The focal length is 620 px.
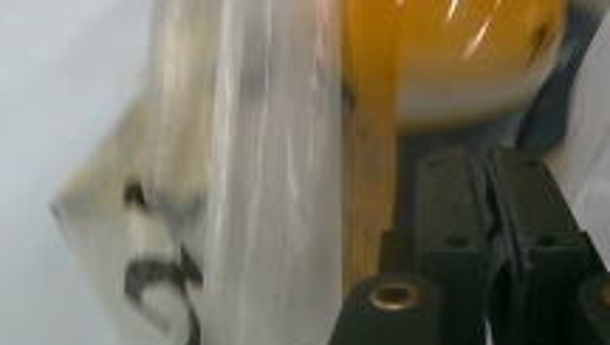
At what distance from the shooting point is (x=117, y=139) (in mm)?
278

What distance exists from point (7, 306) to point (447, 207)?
19.8 centimetres

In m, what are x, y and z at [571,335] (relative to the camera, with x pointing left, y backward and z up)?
(-0.030, -0.066, -0.019)

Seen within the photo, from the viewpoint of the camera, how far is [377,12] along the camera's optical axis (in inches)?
4.47

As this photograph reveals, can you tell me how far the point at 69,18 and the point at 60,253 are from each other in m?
0.142

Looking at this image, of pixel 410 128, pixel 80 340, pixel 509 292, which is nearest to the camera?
pixel 509 292

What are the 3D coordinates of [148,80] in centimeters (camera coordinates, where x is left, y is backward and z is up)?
(6.9, -29.4, 4.2)

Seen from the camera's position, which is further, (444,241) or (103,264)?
(103,264)

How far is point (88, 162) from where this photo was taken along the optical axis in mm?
273

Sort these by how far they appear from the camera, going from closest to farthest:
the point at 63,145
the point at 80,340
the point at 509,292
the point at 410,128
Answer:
1. the point at 509,292
2. the point at 410,128
3. the point at 80,340
4. the point at 63,145

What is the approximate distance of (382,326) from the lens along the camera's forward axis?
0.065 m

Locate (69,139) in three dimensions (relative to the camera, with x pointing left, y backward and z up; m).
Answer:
(0.098, -0.283, 0.014)

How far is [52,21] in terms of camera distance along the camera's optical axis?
0.335m

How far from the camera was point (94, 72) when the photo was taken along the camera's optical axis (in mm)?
309

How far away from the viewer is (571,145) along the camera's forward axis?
257 millimetres

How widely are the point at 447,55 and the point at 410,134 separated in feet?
0.056

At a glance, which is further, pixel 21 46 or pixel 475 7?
pixel 21 46

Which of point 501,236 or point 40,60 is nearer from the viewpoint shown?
point 501,236

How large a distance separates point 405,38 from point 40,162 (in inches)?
8.19

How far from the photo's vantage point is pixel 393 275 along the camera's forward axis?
7.4 cm

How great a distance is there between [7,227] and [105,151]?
0.046 m

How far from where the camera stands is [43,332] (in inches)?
9.00

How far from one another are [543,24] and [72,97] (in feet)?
0.778
